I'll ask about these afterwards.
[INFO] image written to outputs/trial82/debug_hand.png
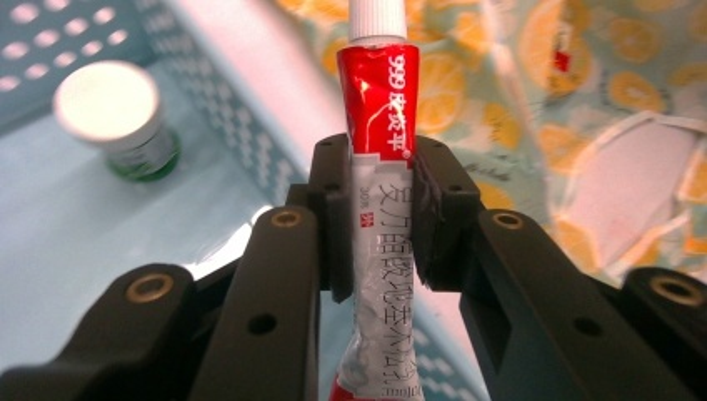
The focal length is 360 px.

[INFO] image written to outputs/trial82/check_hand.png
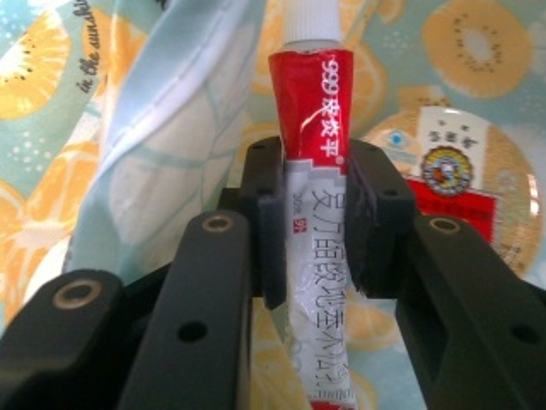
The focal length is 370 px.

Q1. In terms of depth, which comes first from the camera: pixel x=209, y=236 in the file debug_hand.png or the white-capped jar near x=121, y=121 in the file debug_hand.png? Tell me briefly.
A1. The white-capped jar near x=121, y=121 in the file debug_hand.png is closest.

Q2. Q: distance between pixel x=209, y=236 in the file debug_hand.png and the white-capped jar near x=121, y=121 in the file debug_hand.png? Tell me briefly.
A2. 75 mm or so.

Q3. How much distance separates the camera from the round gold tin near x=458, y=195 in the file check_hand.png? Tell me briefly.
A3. Depth: 123 mm.

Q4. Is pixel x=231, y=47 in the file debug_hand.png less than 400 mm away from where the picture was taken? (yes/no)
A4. Yes.

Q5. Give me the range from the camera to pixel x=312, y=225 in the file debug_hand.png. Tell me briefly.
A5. Somewhere near 70 mm.

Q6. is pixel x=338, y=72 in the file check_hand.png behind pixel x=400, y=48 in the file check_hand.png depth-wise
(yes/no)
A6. No.

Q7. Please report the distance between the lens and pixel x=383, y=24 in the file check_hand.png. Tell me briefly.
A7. Its depth is about 161 mm.

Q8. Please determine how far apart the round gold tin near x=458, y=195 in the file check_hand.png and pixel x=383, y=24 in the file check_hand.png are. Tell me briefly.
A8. My estimate is 86 mm.

